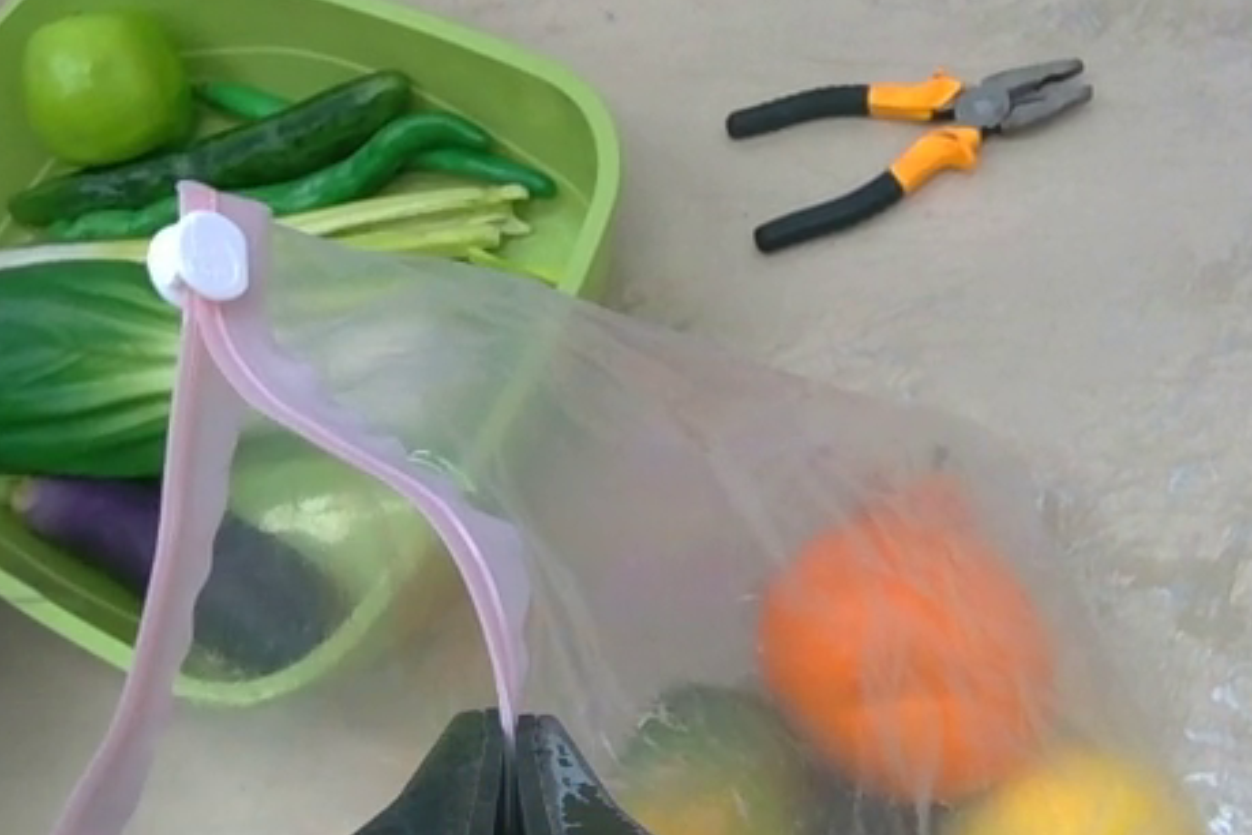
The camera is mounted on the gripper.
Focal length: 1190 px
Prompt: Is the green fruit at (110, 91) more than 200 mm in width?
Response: no

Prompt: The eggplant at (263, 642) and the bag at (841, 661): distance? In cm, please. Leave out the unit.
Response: 19.7

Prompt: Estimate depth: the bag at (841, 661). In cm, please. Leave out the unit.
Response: 32.5

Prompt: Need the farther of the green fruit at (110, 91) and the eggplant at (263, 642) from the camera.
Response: green fruit

